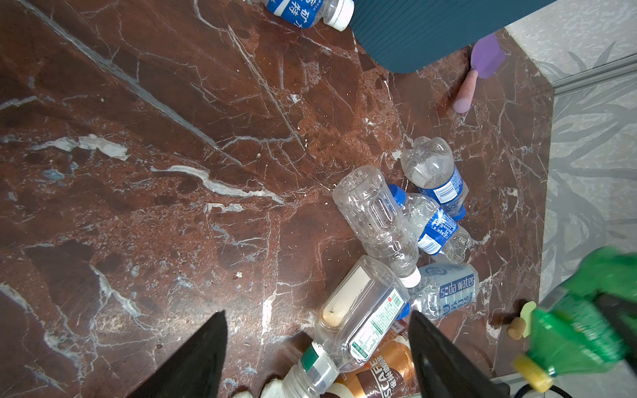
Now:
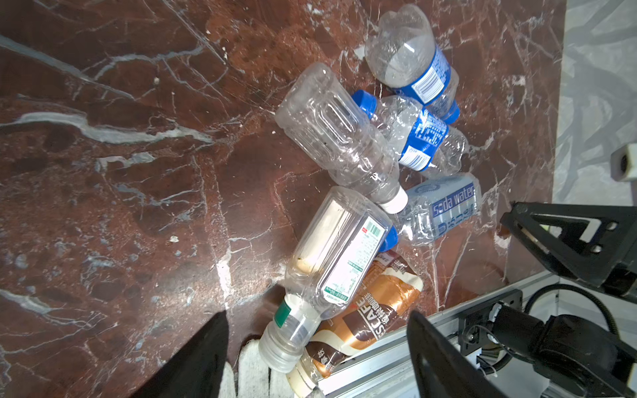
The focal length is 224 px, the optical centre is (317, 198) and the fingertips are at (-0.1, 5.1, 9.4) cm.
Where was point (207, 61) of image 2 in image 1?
[293, 147]
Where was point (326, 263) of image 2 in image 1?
[350, 321]
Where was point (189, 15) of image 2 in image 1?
[289, 116]
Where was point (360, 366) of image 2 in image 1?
out of view
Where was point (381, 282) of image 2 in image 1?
[392, 347]
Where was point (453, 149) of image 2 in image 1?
[459, 243]
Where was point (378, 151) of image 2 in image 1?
[406, 238]
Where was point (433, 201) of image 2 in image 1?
[441, 284]
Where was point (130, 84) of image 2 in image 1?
[242, 155]
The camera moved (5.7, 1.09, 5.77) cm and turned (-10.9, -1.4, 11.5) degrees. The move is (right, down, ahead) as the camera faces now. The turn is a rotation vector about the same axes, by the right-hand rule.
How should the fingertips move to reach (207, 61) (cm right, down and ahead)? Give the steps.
Match in image 1: (293, 147)
Lens distortion: small
With the camera's turn undone = (293, 147) rotated by (10.9, 1.4, -11.5) degrees = (282, 106)
Shift in x = 282 - 207 = 75 px
Pixels from centre = 282 - 317 = -35 px
Depth = (focal length * move right - pixels from centre * move ahead) / shift = (224 * 5.7 - (-35) * 5.77) / 75 = (1276.8 - (-201.95)) / 75 = 1478.75 / 75 = 19.7 cm
Right of the camera ~ -9.7 cm
Down from the camera ~ -11.3 cm
Offset = (right, down, depth) - fingertips = (-9.7, -11.3, 19.7) - (-0.1, 5.1, 9.4) = (-9.6, -16.4, 10.3) cm
Between the fingers? no
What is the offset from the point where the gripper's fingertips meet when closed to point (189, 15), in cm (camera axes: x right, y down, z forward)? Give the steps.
Match in image 1: (289, 116)
Lens distortion: small
With the camera's turn undone = (289, 116) rotated by (10.9, 1.4, -11.5) degrees = (271, 72)
Shift in x = 271 - 189 = 82 px
Pixels from centre = 271 - 317 = -46 px
Depth = (focal length * move right - pixels from centre * move ahead) / shift = (224 * 5.7 - (-46) * 5.77) / 82 = (1276.8 - (-265.42)) / 82 = 1542.22 / 82 = 18.8 cm
Right of the camera ~ -10.8 cm
Down from the camera ~ -14.4 cm
Offset = (right, down, depth) - fingertips = (-10.8, -14.4, 18.8) - (-0.1, 5.1, 9.4) = (-10.7, -19.5, 9.4) cm
Between the fingers? no
